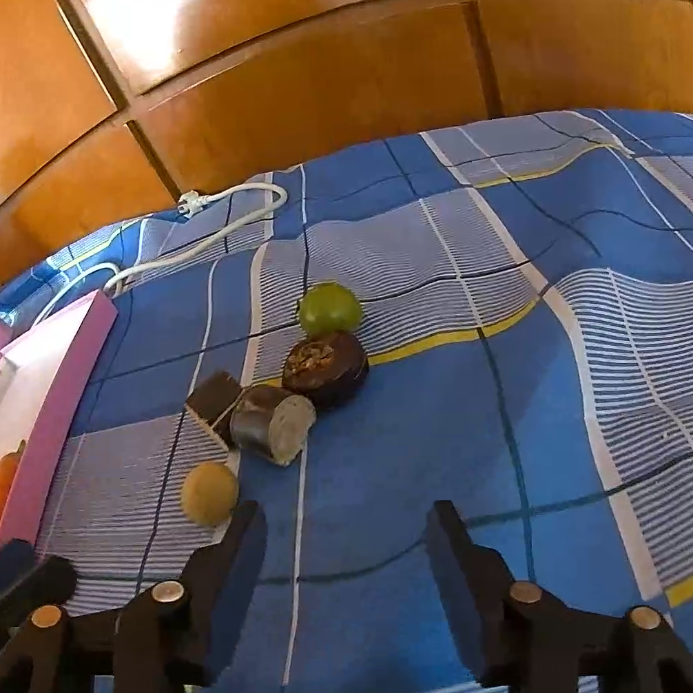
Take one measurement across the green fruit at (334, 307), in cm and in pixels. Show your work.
Actual span ≈ 3.3 cm
Edge pixels: (297, 312), (359, 304)
Span in pixels = √((359 − 297)² + (312 − 304)²) = 63 px
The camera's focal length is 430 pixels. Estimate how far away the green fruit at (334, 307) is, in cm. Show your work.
Depth = focal length × actual span ÷ span in pixels = 430 × 3.3 ÷ 63 = 22.5 cm
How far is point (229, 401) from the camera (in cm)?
18.8
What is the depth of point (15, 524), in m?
0.19
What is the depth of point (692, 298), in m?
0.17
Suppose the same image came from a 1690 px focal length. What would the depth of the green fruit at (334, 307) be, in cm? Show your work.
Depth = focal length × actual span ÷ span in pixels = 1690 × 3.3 ÷ 63 = 88.5 cm
